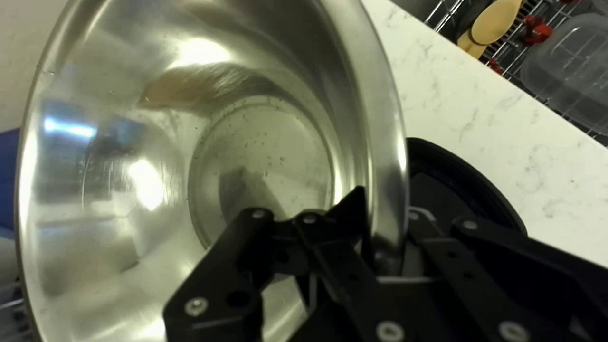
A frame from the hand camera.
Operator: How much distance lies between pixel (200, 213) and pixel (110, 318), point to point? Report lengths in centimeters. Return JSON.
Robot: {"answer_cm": 8.0}
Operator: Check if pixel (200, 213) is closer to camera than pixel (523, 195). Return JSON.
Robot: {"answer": true}
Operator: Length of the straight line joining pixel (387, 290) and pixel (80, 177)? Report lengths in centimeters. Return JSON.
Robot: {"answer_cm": 21.7}
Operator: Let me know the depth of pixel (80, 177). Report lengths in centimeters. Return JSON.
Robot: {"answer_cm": 22.4}
